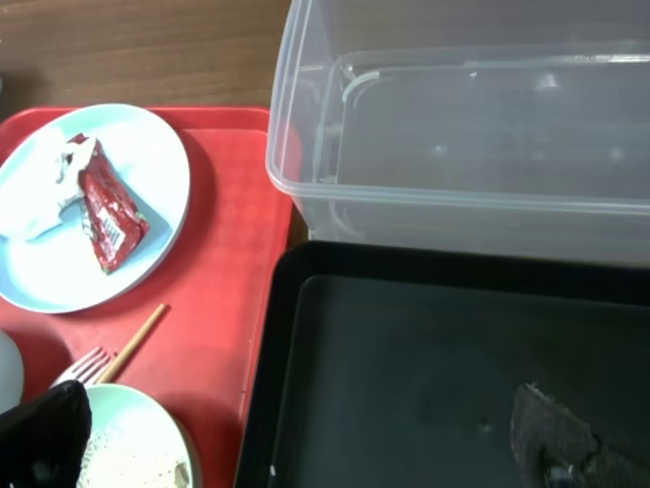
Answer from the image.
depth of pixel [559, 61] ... 347 millimetres.
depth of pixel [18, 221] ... 350 millimetres.
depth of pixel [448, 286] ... 296 millimetres.
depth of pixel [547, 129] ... 329 millimetres.
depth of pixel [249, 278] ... 316 millimetres.
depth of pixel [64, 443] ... 82 millimetres.
